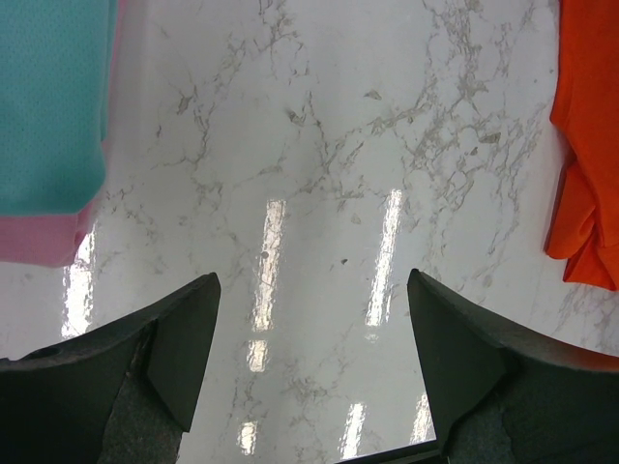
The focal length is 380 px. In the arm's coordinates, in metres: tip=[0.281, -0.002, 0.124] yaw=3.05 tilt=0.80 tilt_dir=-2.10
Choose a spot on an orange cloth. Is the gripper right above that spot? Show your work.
Orange cloth: at (585, 110)
Going straight down, the gripper lands at: (243, 234)
Offset right in the picture ≈ 0.319 m
Offset up in the picture ≈ 0.096 m
Picture right, in the arm's axes = (cos(yaw), sin(yaw)) = (cos(3.05), sin(3.05)) = (-0.996, 0.091)
Picture up, in the arm's axes = (-sin(yaw), cos(yaw)) = (-0.091, -0.996)
Move = offset right × picture right + offset up × picture up = 0.319 × (-0.996, 0.091) + 0.096 × (-0.091, -0.996) = (-0.326, -0.067) m
Goal = tip + move = (0.281, -0.002) + (-0.326, -0.067) = (-0.045, -0.069) m
Distance to move = √((-0.326)² + (-0.067)²) = 0.333 m
Lined up (within 0.02 m)? 0.333 ≥ 0.02, so no
